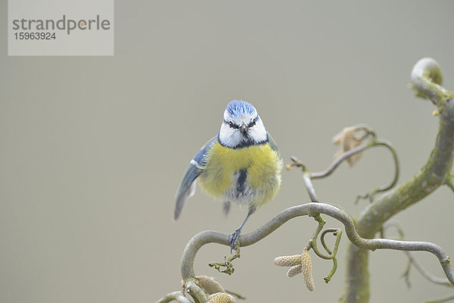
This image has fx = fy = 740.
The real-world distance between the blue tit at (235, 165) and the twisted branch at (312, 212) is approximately 0.128 m.
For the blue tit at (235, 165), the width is 0.060 m.
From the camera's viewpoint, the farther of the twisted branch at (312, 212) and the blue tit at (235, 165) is the blue tit.
